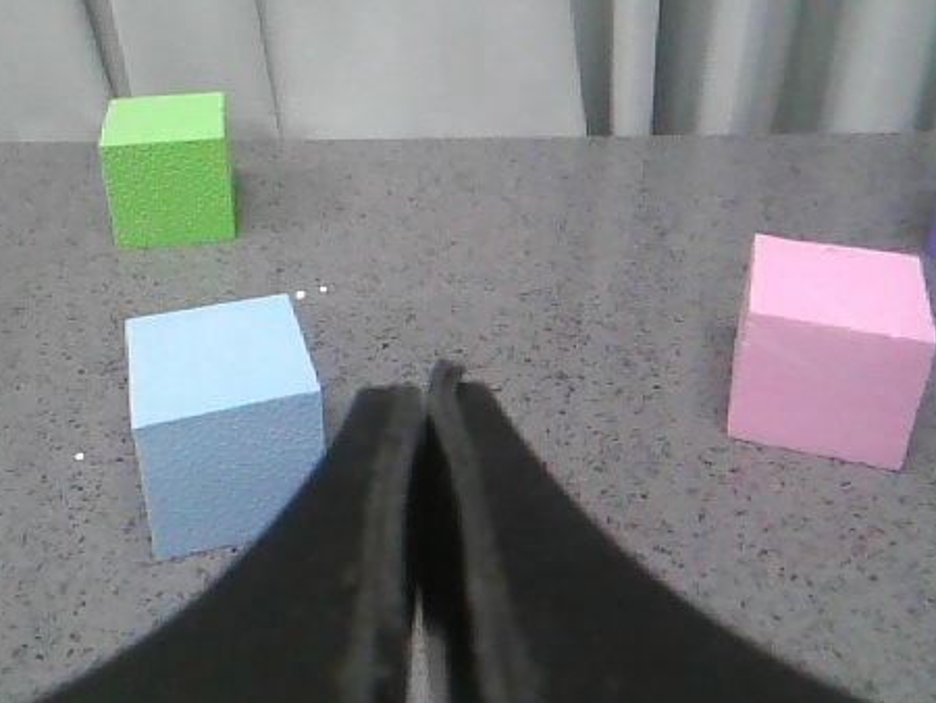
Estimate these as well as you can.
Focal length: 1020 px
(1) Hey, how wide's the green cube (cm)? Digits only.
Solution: 6.2
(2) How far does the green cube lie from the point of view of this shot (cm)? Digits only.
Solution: 51.1
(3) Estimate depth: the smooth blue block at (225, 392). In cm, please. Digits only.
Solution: 33.5
